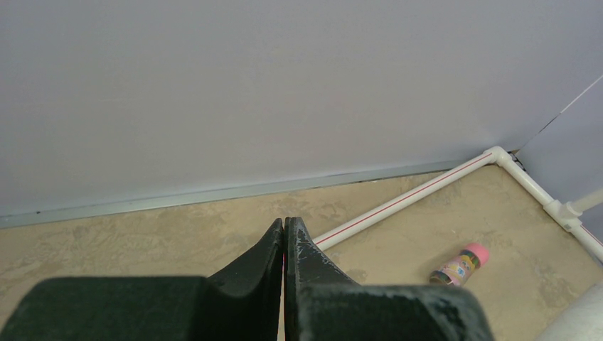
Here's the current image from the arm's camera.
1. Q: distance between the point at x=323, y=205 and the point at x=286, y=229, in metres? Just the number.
0.47
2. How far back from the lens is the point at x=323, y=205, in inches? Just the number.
23
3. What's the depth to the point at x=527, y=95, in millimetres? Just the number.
609
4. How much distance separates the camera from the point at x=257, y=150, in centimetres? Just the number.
52
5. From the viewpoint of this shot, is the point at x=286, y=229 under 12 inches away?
yes
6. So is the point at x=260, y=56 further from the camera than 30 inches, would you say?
no
